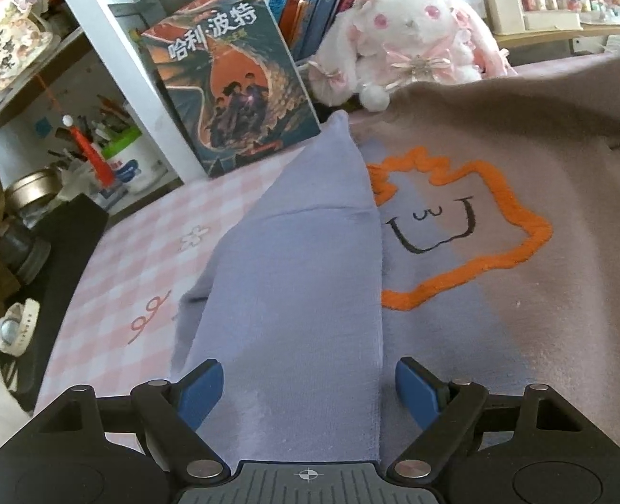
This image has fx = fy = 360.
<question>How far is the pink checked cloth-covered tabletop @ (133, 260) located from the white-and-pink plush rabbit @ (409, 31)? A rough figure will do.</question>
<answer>about 0.42 m</answer>
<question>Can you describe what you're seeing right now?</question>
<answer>I see a partly folded garment with an orange outline design lying on a pink checked cloth, with a book and a plush rabbit behind it and my gripper at the bottom edge.</answer>
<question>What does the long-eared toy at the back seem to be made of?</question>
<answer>It seems to be made of soft, fluffy plush fabric.</answer>
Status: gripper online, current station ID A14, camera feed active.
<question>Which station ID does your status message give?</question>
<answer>The status message gives station ID A14.</answer>
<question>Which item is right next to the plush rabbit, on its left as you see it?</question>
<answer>A book with Chinese characters on its cover</answer>
